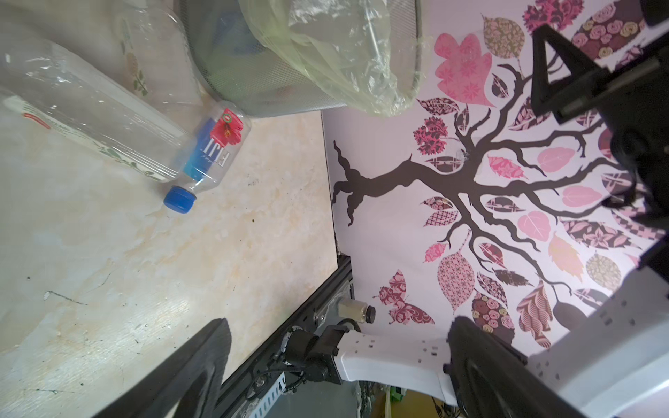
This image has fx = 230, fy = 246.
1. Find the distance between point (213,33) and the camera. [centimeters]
That's 29.9 centimeters.
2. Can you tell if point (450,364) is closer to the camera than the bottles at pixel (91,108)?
no
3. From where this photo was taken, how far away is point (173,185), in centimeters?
Point (173,185) sits about 32.3 centimeters away.
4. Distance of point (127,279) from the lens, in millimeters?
The depth is 278 millimeters.
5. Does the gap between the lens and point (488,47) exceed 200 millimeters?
yes
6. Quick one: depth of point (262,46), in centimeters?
Point (262,46) sits about 27.2 centimeters away.
